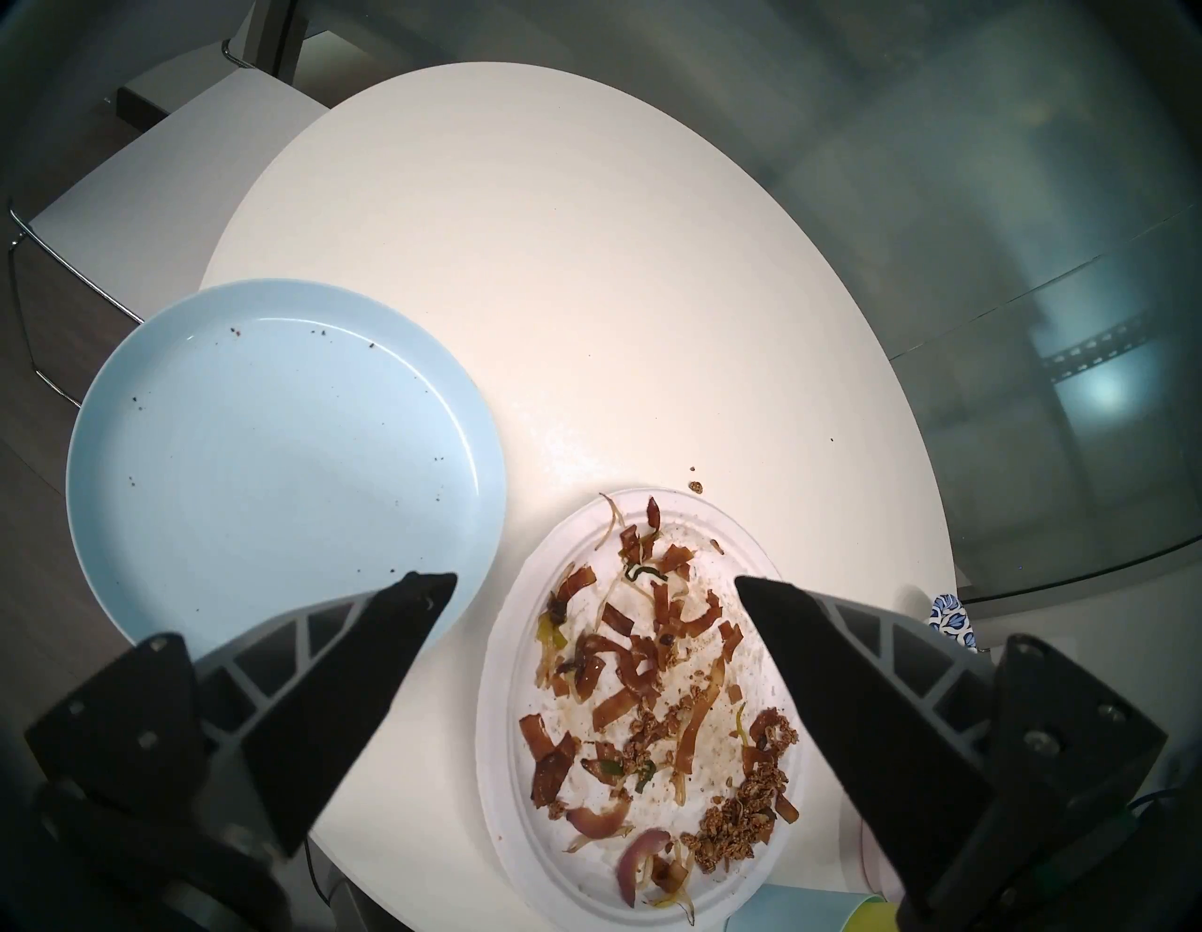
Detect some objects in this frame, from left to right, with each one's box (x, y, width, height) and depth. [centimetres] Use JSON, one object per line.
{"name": "light blue round tray", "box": [66, 280, 440, 379], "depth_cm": 18.5}
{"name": "white oval paper plate", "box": [476, 489, 336, 443], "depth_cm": 18.6}
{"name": "blue and white patterned object", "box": [929, 594, 48, 58], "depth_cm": 47.8}

